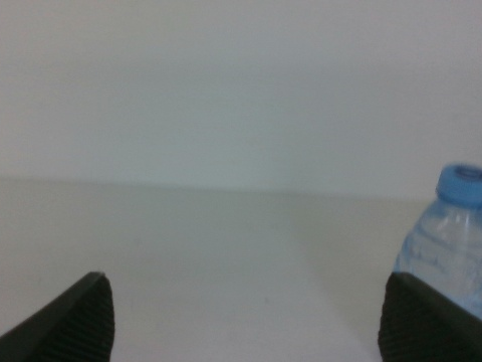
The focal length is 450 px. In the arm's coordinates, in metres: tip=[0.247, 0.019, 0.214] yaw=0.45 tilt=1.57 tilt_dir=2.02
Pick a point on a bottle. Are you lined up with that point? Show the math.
Bottle: pixel (452, 241)
Spot straight below the gripper: below the image
Error right in the image ≈ 0.135 m
Error up in the image ≈ 0.160 m
Image right, in the arm's axes = (cos(yaw), sin(yaw)) = (cos(0.45), sin(0.45)) = (0.900, 0.435)
Image up, in the arm's axes = (-sin(yaw), cos(yaw)) = (-0.435, 0.900)
Move = error right × image right + error up × image up = 0.135 × (0.900, 0.435) + 0.160 × (-0.435, 0.900) = (0.052, 0.203) m
New position = tip + move = (0.247, 0.019) + (0.052, 0.203) = (0.299, 0.222) m
Length of the move = √(0.052² + 0.203²) = 0.210 m
Lined up (within 0.02 m)? 0.210 ≥ 0.02, so no
